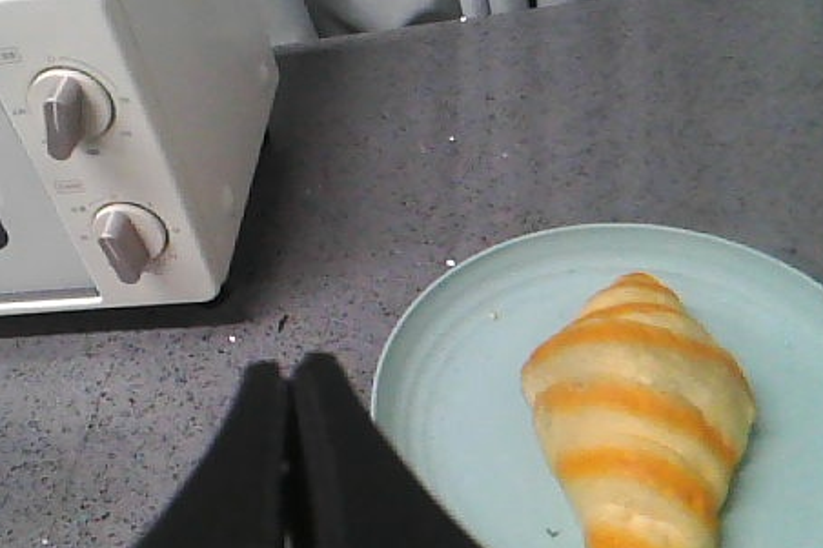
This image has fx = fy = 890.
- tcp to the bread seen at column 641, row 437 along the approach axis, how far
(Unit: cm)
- 16.6 cm.
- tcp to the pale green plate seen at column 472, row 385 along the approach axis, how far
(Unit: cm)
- 24.3 cm.
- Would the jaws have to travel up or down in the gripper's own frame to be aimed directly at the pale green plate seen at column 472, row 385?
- Down.
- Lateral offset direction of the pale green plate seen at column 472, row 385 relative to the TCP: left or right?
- Right.
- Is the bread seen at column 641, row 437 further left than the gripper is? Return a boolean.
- False
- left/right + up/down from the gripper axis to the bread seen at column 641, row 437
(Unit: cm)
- 12.4 cm to the right and 12.6 cm down.
